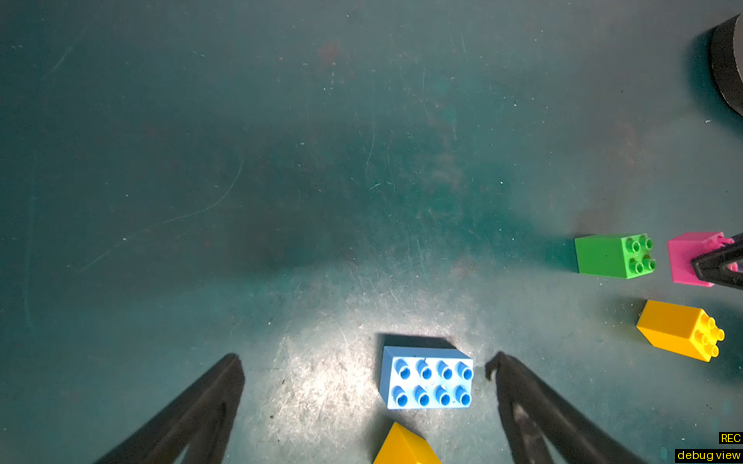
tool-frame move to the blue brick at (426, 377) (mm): 39 right, 75 down, 50 forward
